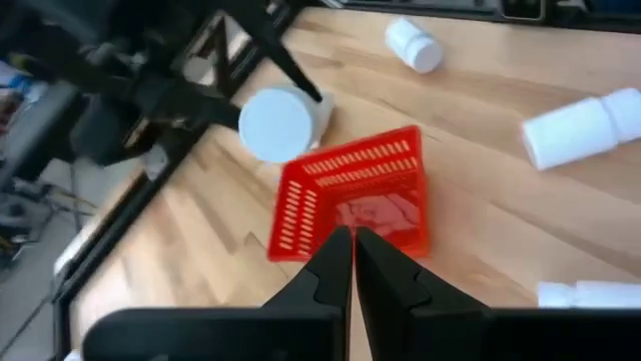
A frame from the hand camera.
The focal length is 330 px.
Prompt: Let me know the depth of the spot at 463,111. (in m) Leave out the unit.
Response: 0.328

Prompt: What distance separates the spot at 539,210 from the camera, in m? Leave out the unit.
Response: 0.250

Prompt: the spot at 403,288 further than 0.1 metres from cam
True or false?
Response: false

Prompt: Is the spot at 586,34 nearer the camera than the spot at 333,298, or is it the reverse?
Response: spot at 333,298

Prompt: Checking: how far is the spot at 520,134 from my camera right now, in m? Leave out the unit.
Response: 0.285

